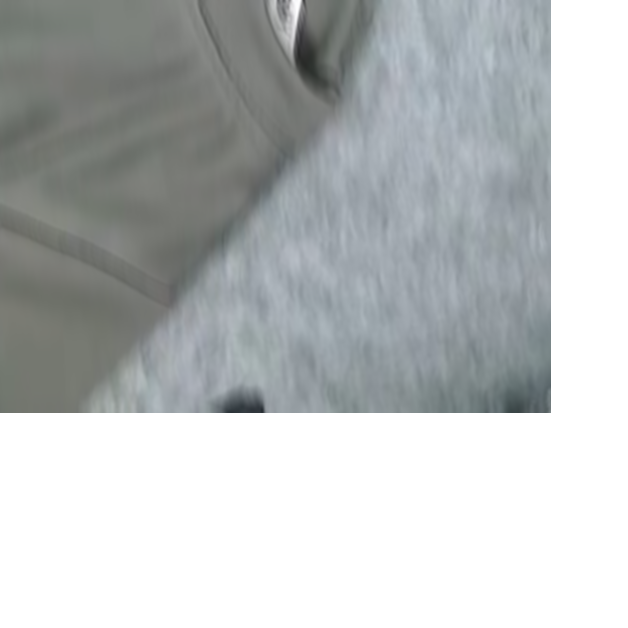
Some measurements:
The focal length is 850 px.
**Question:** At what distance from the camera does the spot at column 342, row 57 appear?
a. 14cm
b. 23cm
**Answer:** b. 23cm

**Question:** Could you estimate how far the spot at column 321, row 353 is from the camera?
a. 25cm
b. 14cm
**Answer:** a. 25cm

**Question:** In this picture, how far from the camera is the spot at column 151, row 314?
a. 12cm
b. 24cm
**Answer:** b. 24cm

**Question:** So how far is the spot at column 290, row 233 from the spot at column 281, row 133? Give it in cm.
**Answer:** 3cm

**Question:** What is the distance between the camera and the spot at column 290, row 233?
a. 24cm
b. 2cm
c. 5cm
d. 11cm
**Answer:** a. 24cm

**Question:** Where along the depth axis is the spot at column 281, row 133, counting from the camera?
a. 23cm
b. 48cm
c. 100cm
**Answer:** a. 23cm

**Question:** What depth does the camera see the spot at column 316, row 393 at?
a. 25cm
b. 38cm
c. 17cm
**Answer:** a. 25cm

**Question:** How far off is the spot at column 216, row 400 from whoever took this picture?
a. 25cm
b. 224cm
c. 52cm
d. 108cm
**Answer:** a. 25cm

